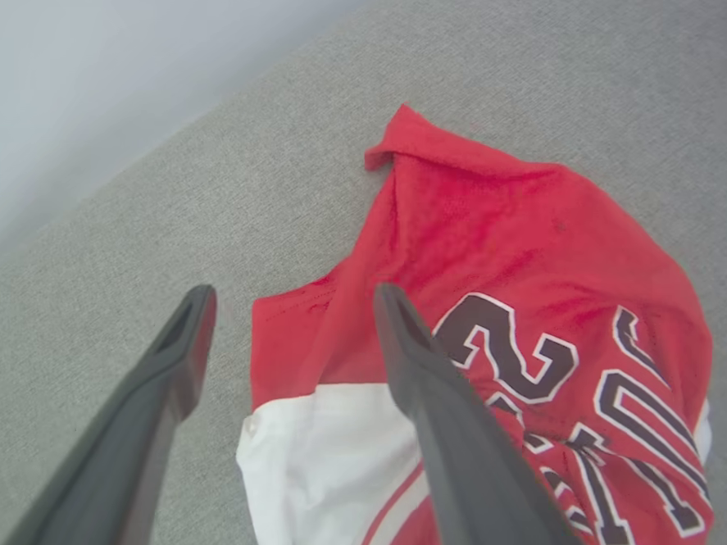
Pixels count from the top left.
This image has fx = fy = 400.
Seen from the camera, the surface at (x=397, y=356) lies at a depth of 9.1 centimetres.
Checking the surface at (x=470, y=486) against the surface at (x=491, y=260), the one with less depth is the surface at (x=470, y=486).
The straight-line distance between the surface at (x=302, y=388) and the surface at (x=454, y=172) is 16.0 centimetres.
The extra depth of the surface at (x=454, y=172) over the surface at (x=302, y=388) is 4.0 centimetres.
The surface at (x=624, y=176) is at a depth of 27.5 centimetres.
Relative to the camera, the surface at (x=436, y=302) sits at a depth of 25.0 centimetres.
